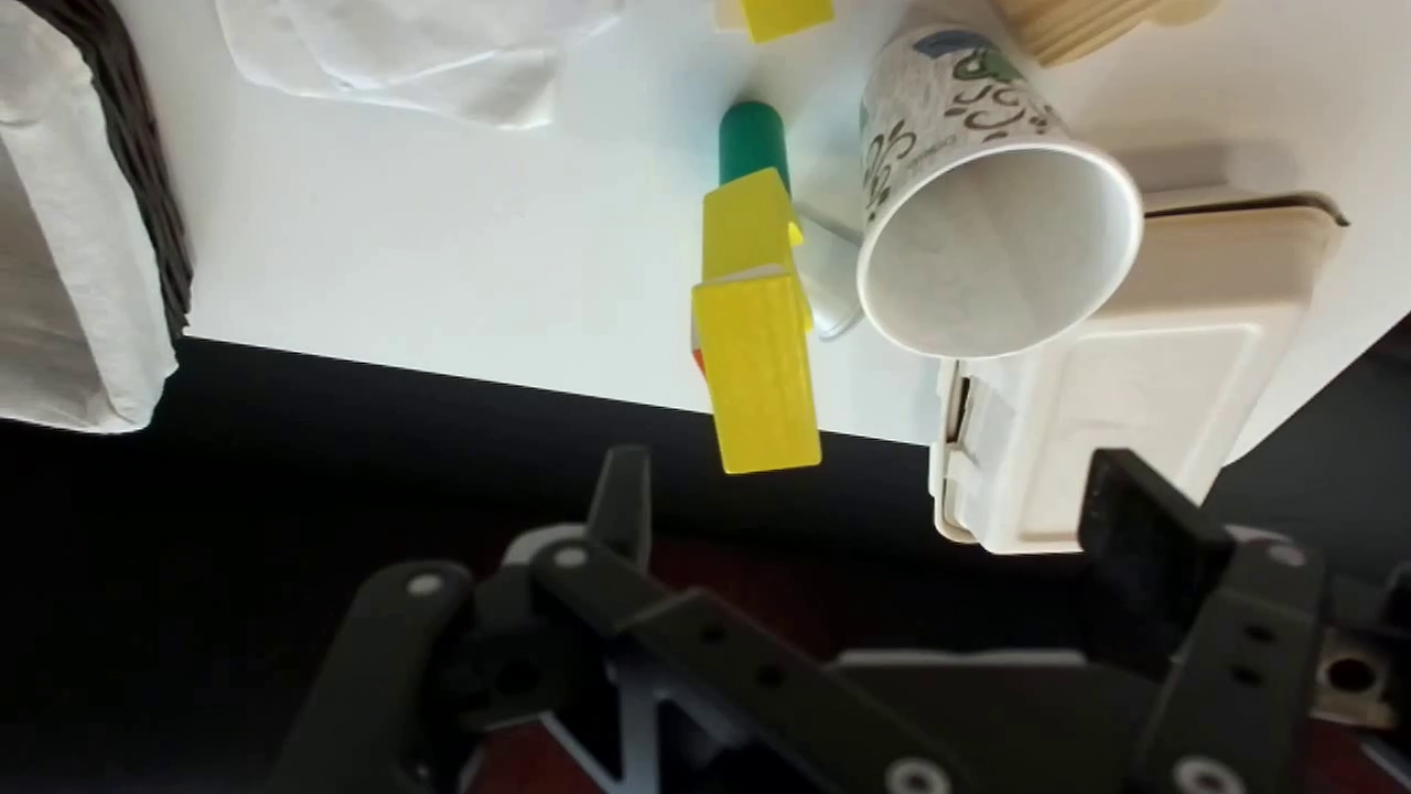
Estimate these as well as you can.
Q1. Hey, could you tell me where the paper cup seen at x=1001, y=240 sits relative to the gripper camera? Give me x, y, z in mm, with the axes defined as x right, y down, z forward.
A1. (114, -63, 318)

